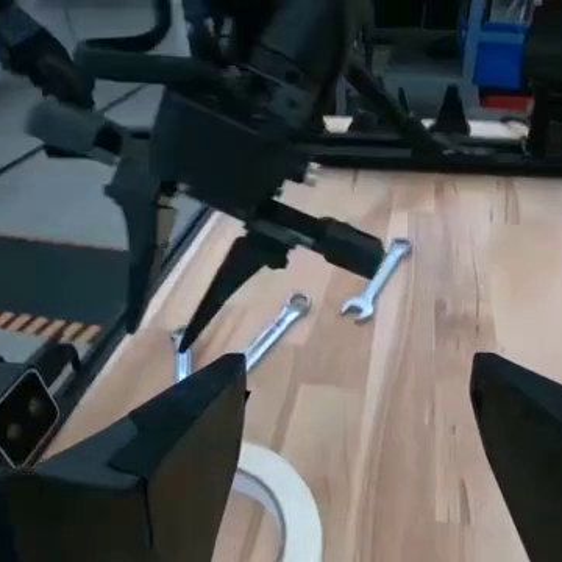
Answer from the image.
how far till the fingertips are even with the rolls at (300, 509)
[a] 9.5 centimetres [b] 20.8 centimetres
a
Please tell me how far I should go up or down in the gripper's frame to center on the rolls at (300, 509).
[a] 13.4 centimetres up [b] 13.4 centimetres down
b
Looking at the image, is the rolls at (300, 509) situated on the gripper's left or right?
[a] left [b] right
a
